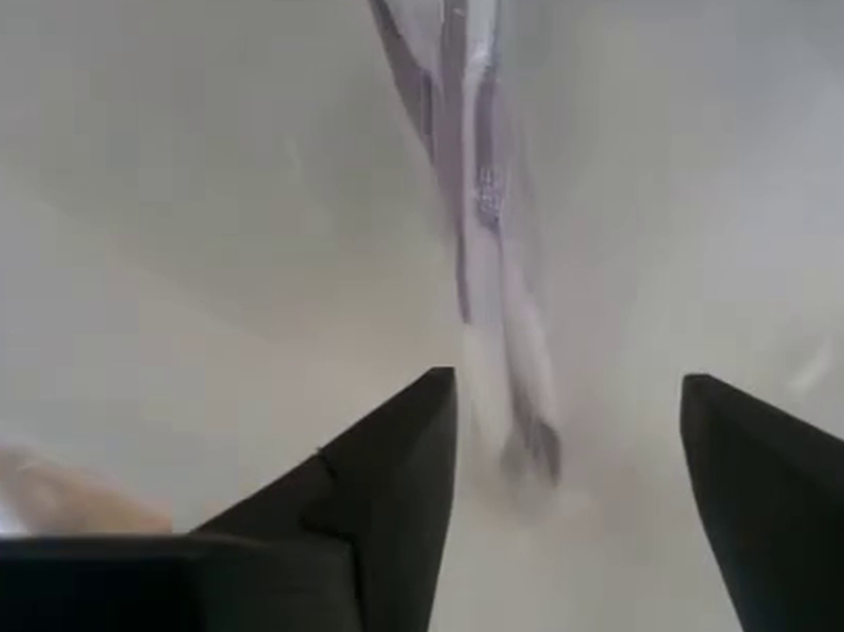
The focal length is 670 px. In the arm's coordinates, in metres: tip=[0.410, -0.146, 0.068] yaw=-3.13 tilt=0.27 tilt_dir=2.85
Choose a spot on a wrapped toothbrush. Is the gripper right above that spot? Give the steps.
Wrapped toothbrush: at (471, 173)
Going straight down, the gripper lands at: (508, 293)
Gap right in the image ≈ -0.007 m
Gap up in the image ≈ 0.027 m
Image right, in the arm's axes = (cos(yaw), sin(yaw)) = (cos(-3.13), sin(-3.13)) = (-1.000, -0.012)
Image up, in the arm's axes = (-sin(yaw), cos(yaw)) = (0.012, -1.000)
Move = gap right · image right + gap up · image up = -0.007 · (-1.000, -0.012) + 0.027 · (0.012, -1.000) = (0.007, -0.027) m
Target = tip + move = (0.410, -0.146) + (0.007, -0.027) = (0.417, -0.173) m
Distance to move = √(0.007² + (-0.027)²) = 0.028 m
Lined up (within 0.02 m)? 0.028 ≥ 0.02, so no
